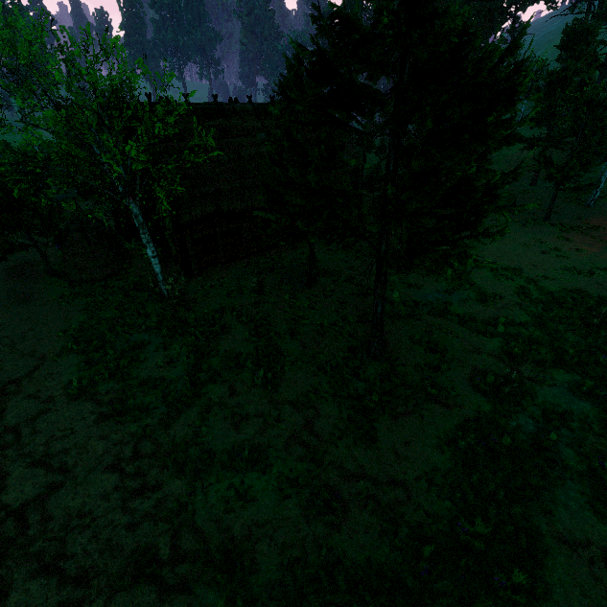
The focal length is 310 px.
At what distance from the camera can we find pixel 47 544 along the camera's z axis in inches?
264

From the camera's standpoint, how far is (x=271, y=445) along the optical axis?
8185 mm

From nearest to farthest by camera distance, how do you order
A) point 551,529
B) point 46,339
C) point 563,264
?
1. point 551,529
2. point 46,339
3. point 563,264

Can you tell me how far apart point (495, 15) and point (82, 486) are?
249ft

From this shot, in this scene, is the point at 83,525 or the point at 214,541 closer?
the point at 214,541

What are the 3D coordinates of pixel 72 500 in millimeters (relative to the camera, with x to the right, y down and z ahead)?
(-5600, 4770, 7462)

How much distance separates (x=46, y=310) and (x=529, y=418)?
1959 cm

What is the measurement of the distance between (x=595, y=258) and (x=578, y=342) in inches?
417

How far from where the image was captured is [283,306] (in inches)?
546

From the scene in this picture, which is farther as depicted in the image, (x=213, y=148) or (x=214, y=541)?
(x=213, y=148)

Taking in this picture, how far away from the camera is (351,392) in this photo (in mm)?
9300

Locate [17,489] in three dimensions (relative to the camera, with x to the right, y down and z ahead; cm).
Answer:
(-716, 467, 772)

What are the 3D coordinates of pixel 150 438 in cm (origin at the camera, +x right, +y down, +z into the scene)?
(-437, 386, 877)

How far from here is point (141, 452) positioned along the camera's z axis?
8422 mm

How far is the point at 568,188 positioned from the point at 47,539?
3375 centimetres

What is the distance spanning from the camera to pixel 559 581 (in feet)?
18.0

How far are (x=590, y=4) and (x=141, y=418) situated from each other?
2731 inches

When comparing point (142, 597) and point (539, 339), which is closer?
point (142, 597)

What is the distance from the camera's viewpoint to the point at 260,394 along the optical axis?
9.76 meters

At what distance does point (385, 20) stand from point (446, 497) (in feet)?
29.3

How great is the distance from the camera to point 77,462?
8.27m

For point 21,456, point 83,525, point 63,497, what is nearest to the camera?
point 83,525

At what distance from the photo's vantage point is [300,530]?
651 centimetres
